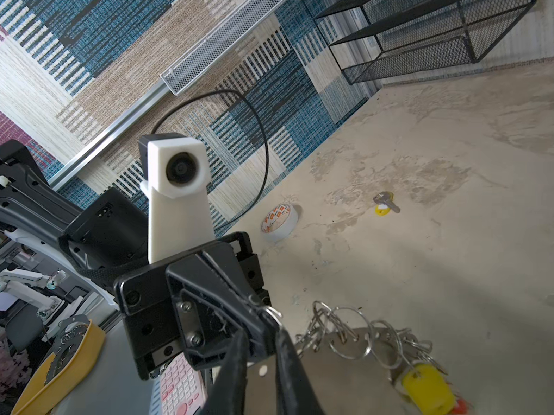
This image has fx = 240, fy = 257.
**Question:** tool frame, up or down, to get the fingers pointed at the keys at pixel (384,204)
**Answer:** down

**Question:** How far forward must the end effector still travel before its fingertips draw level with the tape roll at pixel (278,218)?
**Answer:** approx. 15.5 inches

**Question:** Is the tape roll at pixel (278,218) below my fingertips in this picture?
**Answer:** no

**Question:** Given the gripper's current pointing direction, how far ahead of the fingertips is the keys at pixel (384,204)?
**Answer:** approx. 11.0 inches

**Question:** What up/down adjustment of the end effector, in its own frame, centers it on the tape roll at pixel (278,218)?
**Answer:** 7.2 inches down

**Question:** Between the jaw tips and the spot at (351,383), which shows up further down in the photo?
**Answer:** the spot at (351,383)

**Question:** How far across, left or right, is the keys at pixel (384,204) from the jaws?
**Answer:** 8.0 inches to the right

